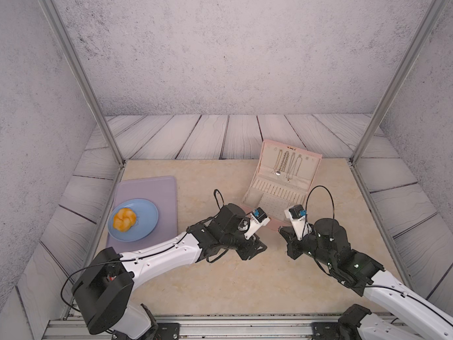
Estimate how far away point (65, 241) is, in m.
0.847
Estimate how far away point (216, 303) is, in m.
0.813
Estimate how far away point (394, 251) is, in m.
0.965
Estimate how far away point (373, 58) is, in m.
0.900
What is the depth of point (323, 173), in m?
1.187
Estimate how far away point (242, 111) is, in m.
1.064
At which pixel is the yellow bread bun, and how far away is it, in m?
(124, 220), 0.977 m
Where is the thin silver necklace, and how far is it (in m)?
(300, 159), 0.961 m
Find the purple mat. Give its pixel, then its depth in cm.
(165, 198), 107.7 cm
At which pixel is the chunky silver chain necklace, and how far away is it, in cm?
(283, 165), 100.9 cm
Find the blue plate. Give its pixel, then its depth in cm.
(147, 212), 102.6 cm
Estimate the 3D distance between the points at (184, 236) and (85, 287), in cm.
21.0
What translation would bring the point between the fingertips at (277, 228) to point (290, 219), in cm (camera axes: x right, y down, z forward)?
1.4, -4.6, -9.6
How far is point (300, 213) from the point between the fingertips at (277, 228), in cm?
13.9
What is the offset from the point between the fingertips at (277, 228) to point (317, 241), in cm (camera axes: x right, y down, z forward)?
6.1, -0.4, -16.5
